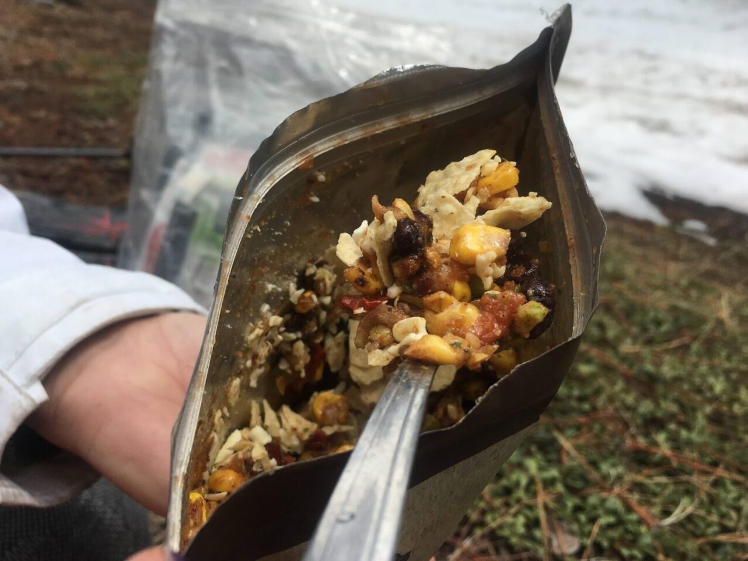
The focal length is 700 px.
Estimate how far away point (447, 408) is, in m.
0.140
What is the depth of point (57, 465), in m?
0.177
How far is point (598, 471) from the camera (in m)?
0.266
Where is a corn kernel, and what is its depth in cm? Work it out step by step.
Position in the image: (478, 242)
Opposite edges: (450, 248), (511, 234)
Apparent span = √((511 - 450)² + (248 - 234)²) = 63 px
True span ≈ 1.1 cm
Depth = focal length × true span / apparent span = 700 × 1.1 / 63 = 12.2 cm
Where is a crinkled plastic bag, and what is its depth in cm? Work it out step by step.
Position in the image: (237, 104)
Opposite edges: (120, 262), (324, 3)
Apparent span = √((324 - 120)² + (262 - 3)²) = 330 px
True span ≈ 18.4 cm
Depth = focal length × true span / apparent span = 700 × 18.4 / 330 = 39.0 cm
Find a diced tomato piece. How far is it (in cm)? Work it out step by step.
Position in the image: (496, 315)
Opposite edges: (479, 339), (513, 292)
Apparent span = √((513 - 479)² + (339 - 292)²) = 58 px
True span ≈ 1.0 cm
Depth = focal length × true span / apparent span = 700 × 1.0 / 58 = 12.1 cm
